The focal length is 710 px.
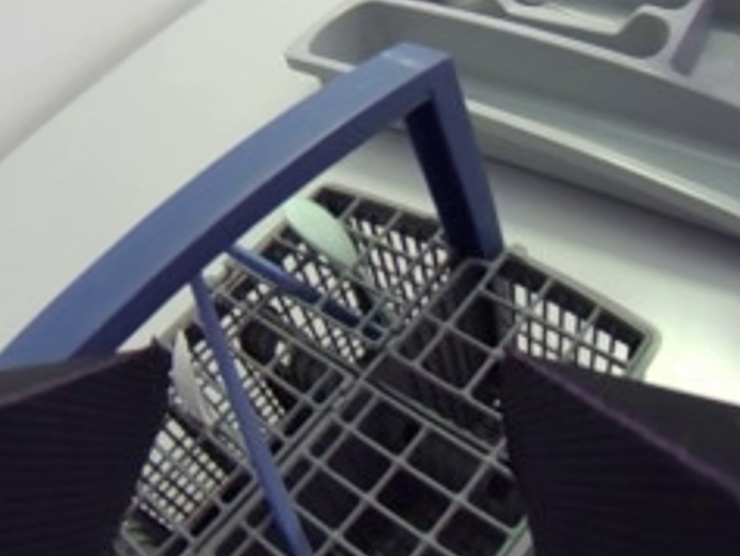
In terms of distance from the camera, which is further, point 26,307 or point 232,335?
point 26,307

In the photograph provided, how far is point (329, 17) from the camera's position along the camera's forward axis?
486mm

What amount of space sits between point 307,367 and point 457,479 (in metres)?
0.064

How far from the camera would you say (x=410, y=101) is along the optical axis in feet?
0.564

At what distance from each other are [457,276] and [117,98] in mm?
472

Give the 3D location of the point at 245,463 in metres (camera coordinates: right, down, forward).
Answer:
(-0.038, 0.058, 0.213)

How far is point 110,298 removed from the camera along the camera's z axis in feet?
0.431

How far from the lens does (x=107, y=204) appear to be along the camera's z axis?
50.4 centimetres

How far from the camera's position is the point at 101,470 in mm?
87

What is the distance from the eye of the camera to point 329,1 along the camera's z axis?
24.45 inches

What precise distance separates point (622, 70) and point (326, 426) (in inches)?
11.99

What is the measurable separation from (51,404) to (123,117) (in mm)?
551

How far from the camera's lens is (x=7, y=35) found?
1.826ft

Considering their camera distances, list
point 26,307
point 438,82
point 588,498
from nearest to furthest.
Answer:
point 588,498 → point 438,82 → point 26,307

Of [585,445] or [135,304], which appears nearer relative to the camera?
[585,445]

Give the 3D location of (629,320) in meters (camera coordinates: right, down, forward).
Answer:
(0.082, 0.015, 0.214)

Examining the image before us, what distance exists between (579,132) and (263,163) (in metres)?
0.336

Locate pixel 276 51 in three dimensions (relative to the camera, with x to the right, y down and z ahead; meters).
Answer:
(-0.081, -0.193, 0.581)

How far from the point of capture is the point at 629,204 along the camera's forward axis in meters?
0.393

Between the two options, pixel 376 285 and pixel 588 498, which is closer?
pixel 588 498

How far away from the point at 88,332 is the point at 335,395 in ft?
0.350

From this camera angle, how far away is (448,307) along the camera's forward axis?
0.774ft

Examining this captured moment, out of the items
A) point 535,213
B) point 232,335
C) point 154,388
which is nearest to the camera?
point 154,388
